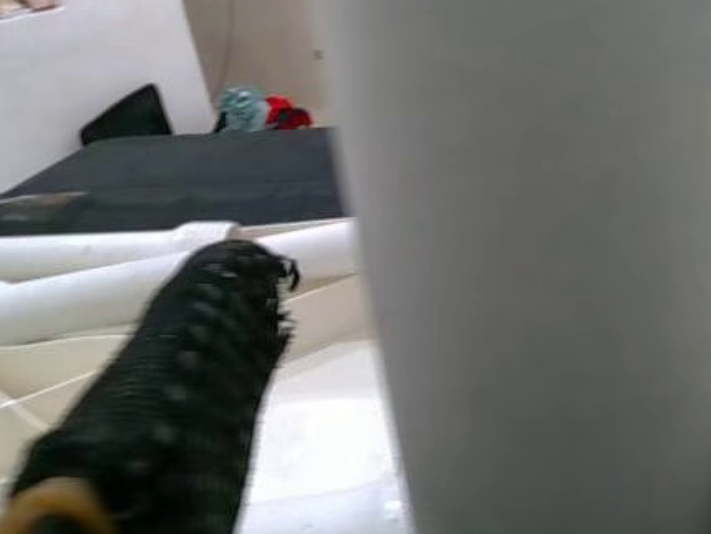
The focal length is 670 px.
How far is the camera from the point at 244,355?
0.247ft

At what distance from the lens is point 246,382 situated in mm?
74

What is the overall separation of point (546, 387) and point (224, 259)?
0.048 meters

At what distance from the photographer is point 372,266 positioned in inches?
2.28

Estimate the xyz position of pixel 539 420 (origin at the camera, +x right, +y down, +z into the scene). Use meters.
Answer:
(0.015, 0.013, 0.054)

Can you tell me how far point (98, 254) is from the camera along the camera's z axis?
420 mm

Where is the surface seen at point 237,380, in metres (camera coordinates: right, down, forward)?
(-0.012, 0.012, 0.072)

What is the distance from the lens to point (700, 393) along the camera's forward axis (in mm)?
53

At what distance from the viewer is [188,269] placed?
8.6 centimetres

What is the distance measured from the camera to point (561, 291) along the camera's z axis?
5.0 cm

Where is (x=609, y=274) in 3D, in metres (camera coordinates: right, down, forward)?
(0.020, 0.001, 0.049)

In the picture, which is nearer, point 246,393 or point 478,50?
point 478,50

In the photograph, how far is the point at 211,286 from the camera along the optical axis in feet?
0.263

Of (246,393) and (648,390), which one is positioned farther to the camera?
(246,393)

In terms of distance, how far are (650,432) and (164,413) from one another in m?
0.042

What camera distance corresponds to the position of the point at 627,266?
4.9 centimetres

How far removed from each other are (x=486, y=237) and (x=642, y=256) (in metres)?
0.012

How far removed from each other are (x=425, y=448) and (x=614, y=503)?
17 millimetres

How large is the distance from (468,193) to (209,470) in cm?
3.6

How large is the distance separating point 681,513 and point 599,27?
43 millimetres
